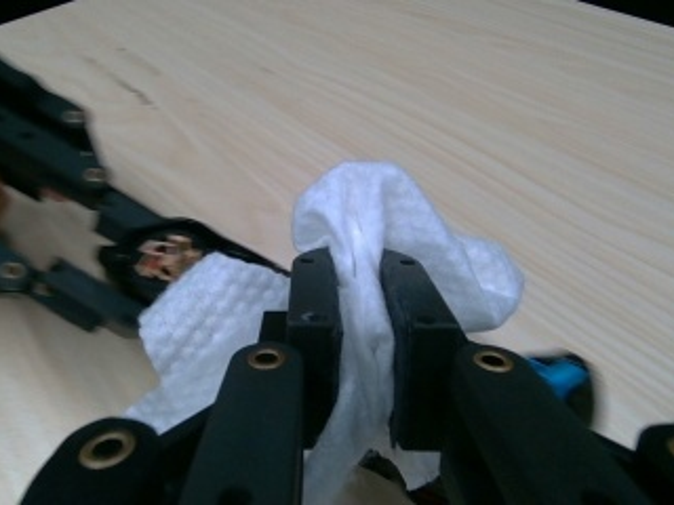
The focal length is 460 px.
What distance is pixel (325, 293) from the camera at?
Looks like 3.2 inches.
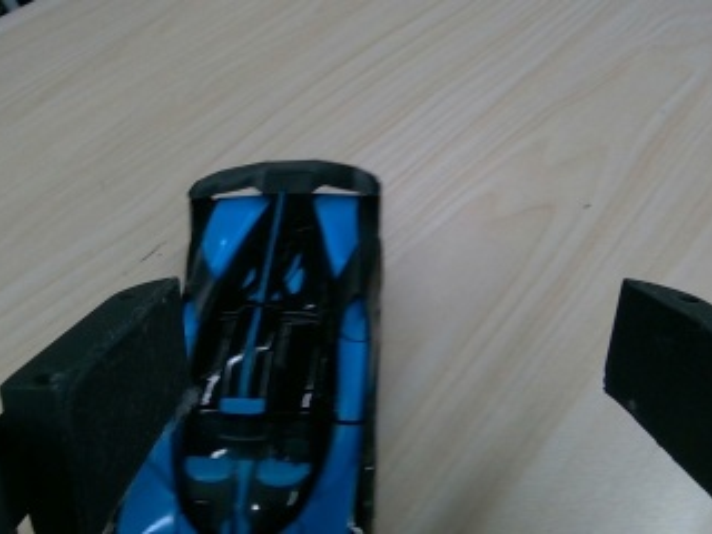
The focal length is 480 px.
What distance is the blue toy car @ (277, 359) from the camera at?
Looks like 5.0 inches.
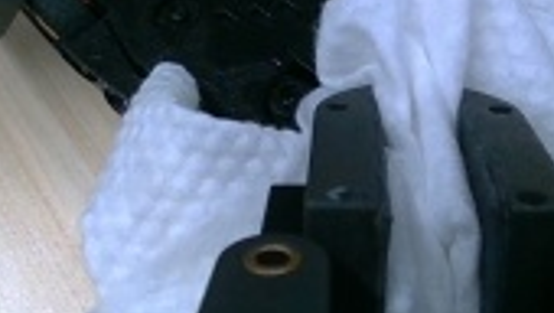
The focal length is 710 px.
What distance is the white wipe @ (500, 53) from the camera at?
Looks like 3.8 inches.
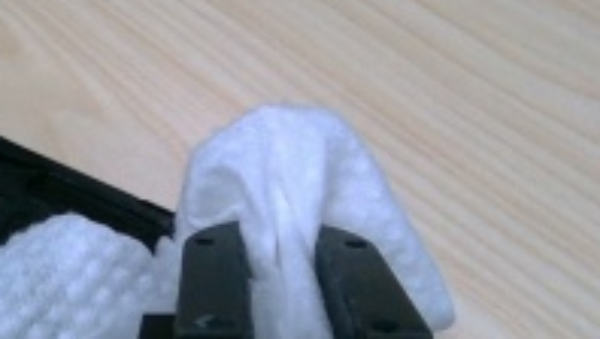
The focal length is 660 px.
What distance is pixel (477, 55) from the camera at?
Looks like 8.7 inches.
